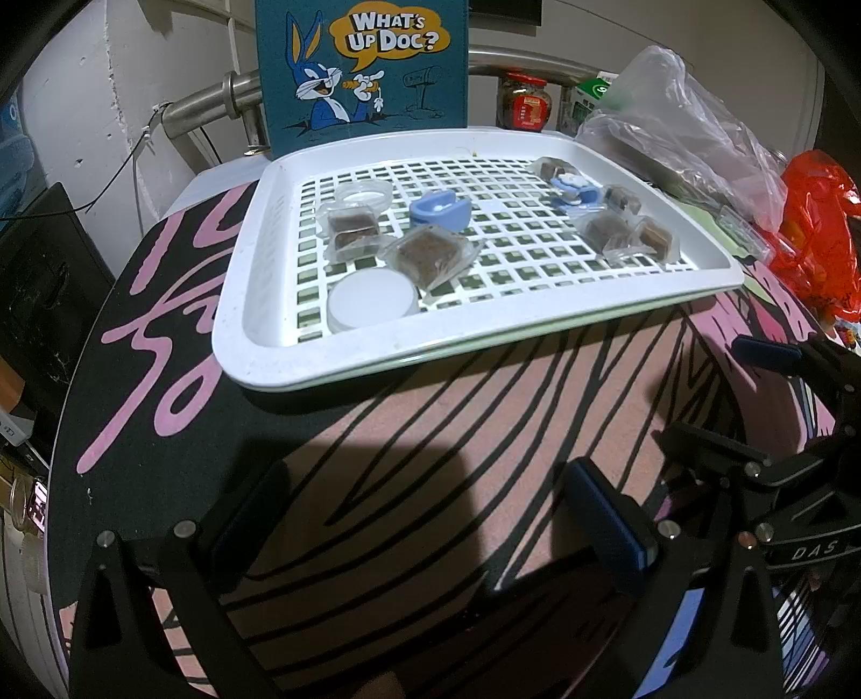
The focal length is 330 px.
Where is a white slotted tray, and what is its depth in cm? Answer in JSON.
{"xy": [259, 301], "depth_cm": 12.5}
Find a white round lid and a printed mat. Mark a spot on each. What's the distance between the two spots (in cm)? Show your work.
White round lid: pixel (373, 297), depth ≈ 12.8 cm
Printed mat: pixel (485, 387), depth ≈ 12.9 cm
Difference in the image plane ≈ 5.7 cm
Depth difference = 12.9 - 12.8 = 0.1 cm
Distance = √(difference in the image plane² + depth difference²) = √(5.7² + 0.1²) = 5.7 cm
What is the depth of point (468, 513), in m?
0.100
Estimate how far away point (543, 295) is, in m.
0.108
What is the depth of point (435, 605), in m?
0.082
